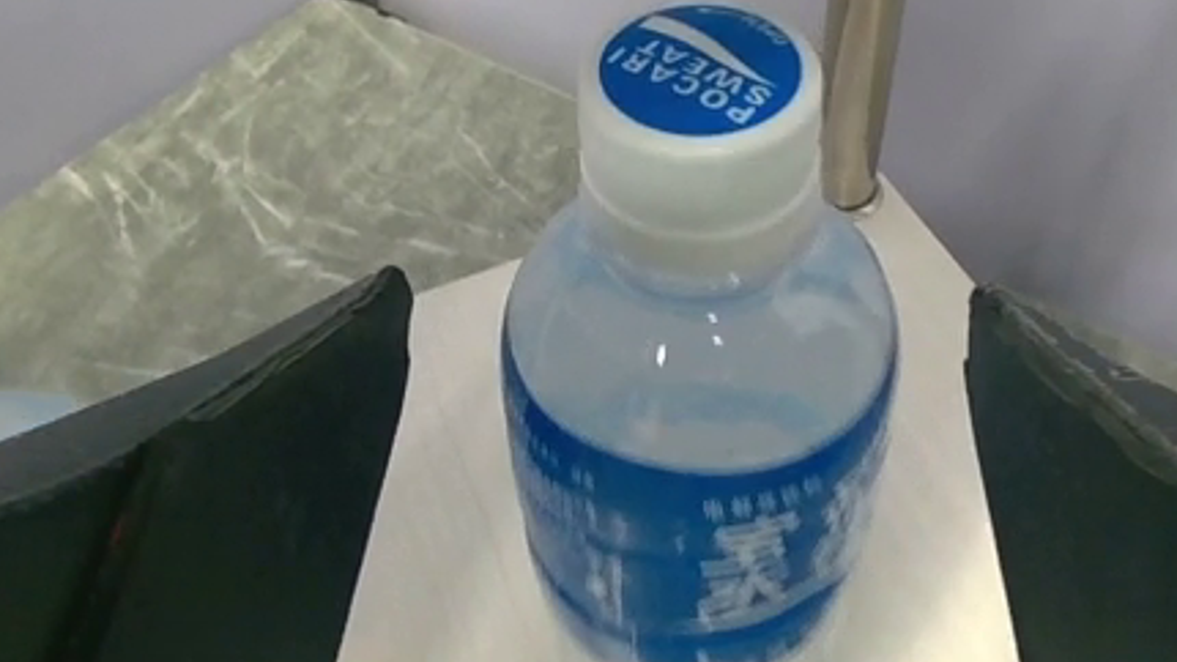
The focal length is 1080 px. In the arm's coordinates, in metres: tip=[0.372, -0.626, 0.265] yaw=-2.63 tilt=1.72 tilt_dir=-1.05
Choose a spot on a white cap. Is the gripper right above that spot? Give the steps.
White cap: at (699, 91)
Spot straight below the gripper: (687, 306)
Gap right in the image ≈ 0.001 m
Gap up in the image ≈ 0.002 m
Image right, in the arm's axes = (cos(yaw), sin(yaw)) = (cos(-2.63), sin(-2.63)) = (-0.872, -0.490)
Image up, in the arm's axes = (-sin(yaw), cos(yaw)) = (0.490, -0.872)
Move = gap right * image right + gap up * image up = 0.001 * (-0.872, -0.490) + 0.002 * (0.490, -0.872) = (0.000, -0.002) m
New position = tip + move = (0.372, -0.626) + (0.000, -0.002) = (0.372, -0.628) m
Distance to move = sqrt(0.000^2 + (-0.002)^2) = 0.002 m
Lined up (within 0.02 m)? 0.002 < 0.02, so yes
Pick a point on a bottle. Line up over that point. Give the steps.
Bottle: at (699, 324)
Spot straight below the gripper: (687, 306)
Gap right in the image ≈ 0.001 m
Gap up in the image ≈ -0.008 m
Image right, in the arm's axes = (cos(yaw), sin(yaw)) = (cos(-2.63), sin(-2.63)) = (-0.872, -0.490)
Image up, in the arm's axes = (-sin(yaw), cos(yaw)) = (0.490, -0.872)
Move = gap right * image right + gap up * image up = 0.001 * (-0.872, -0.490) + (-0.008) * (0.490, -0.872) = (-0.005, 0.006) m
New position = tip + move = (0.372, -0.626) + (-0.005, 0.006) = (0.367, -0.620) m
Distance to move = sqrt((-0.005)^2 + 0.006^2) = 0.008 m
Lined up to begin with (within 0.02 m)? 0.008 < 0.02, so yes
